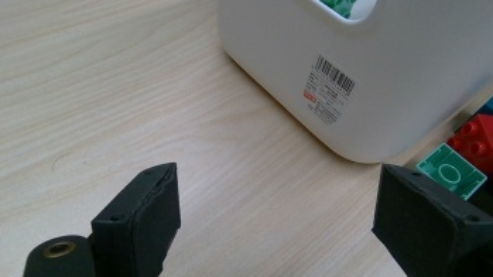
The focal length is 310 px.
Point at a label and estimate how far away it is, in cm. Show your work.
Location: (328, 88)
Endpoints: (308, 78), (345, 105)
Size in the image = sqrt((345 - 308)^2 + (105 - 78)^2) = 46 px
Actual size: about 2.6 cm
Distance = focal length * actual size / size in the image = 310 * 2.6 / 46 = 17.5 cm
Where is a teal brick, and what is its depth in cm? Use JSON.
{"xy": [445, 166], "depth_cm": 18.2}
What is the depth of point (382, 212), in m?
0.099
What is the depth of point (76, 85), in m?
0.212
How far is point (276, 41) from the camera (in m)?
0.177
